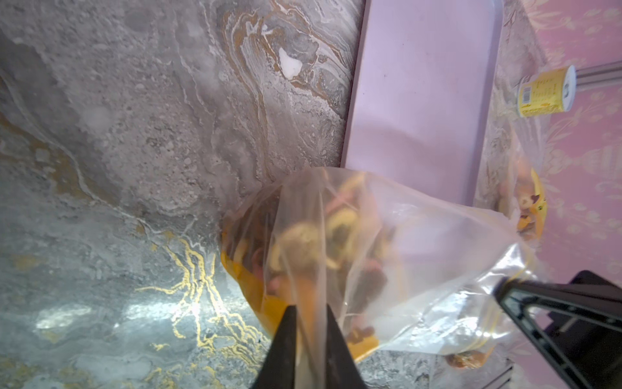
Q1. Find the depth of pixel (84,304). No need to be exact.
A1. about 121 mm

Q2. From where the camera is, is pixel (446,371) the more distant one compared to pixel (216,148)?
A2. yes

Q3. Is pixel (454,42) more in the foreground than pixel (226,109)?
A3. no

Q4. How far away does pixel (169,156) sit from the point where this was shot? No need to be exact.
A4. about 136 mm

Q5. Measure pixel (100,30) to pixel (216,148), straight line. No need to be exact.
A5. about 78 mm

Q6. If you stretched a string from pixel (226,109) straight to pixel (454,42), how long would it be? No need to be exact.
A6. about 310 mm

